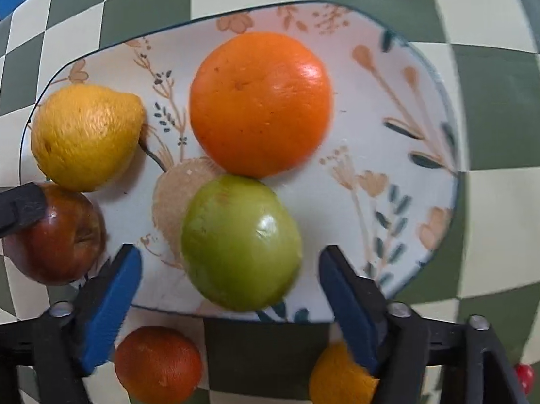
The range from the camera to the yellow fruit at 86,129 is 13 centimetres.
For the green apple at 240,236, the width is 5 centimetres.
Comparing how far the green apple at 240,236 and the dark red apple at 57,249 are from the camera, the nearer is the green apple.
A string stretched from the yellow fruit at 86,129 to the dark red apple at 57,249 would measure 7 centimetres.
